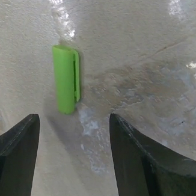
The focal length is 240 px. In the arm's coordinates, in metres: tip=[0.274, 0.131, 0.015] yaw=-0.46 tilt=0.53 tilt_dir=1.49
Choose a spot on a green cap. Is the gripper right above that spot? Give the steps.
Green cap: at (65, 79)
Where the gripper would land: (76, 113)
Offset right in the picture ≈ -0.005 m
Offset up in the picture ≈ 0.026 m
Picture right, in the arm's axes = (cos(yaw), sin(yaw)) = (cos(-0.46), sin(-0.46)) = (0.896, -0.444)
Picture up, in the arm's axes = (-sin(yaw), cos(yaw)) = (0.444, 0.896)
Move = offset right × picture right + offset up × picture up = -0.005 × (0.896, -0.444) + 0.026 × (0.444, 0.896) = (0.007, 0.026) m
New position = tip + move = (0.274, 0.131) + (0.007, 0.026) = (0.281, 0.157) m
Distance to move = √(0.007² + 0.026²) = 0.027 m
Lined up (within 0.02 m)? 0.027 ≥ 0.02, so no
